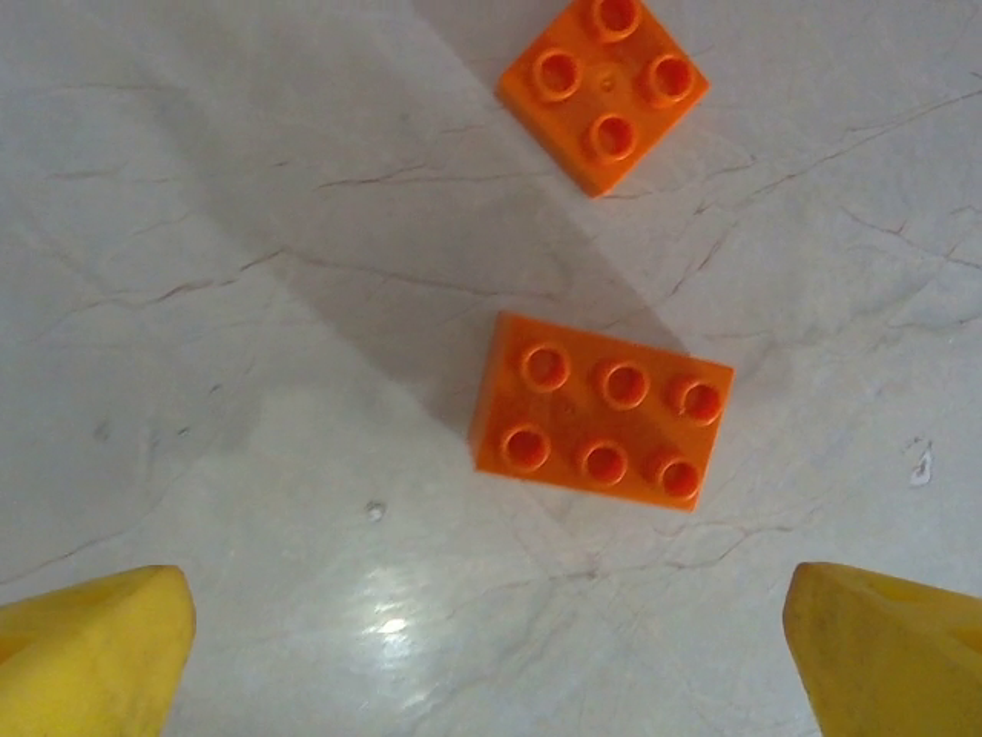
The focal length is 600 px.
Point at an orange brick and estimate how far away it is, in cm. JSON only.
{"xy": [580, 410], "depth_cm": 11.9}
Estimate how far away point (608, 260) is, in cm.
13.5
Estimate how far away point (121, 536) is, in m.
0.132
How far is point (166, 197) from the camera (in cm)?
12.3
